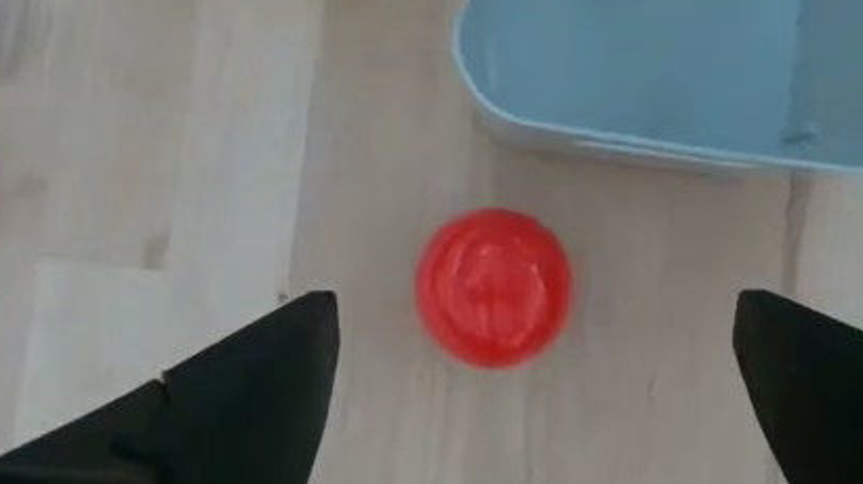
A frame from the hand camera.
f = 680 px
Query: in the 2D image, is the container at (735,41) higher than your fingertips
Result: yes
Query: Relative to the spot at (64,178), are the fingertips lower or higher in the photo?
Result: lower
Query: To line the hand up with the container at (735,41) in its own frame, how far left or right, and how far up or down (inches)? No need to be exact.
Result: 3 right, 1 up
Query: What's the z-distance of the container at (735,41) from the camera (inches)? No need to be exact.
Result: 10
